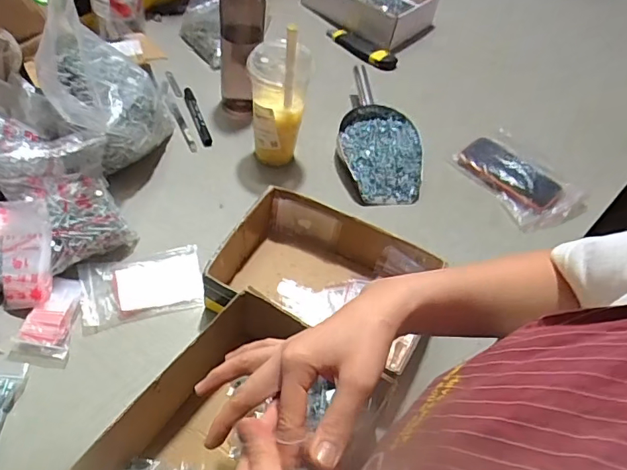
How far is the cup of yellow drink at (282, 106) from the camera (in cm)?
69.2
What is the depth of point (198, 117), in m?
0.81
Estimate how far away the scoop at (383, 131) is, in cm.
79.0
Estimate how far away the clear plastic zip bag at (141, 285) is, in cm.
61.9
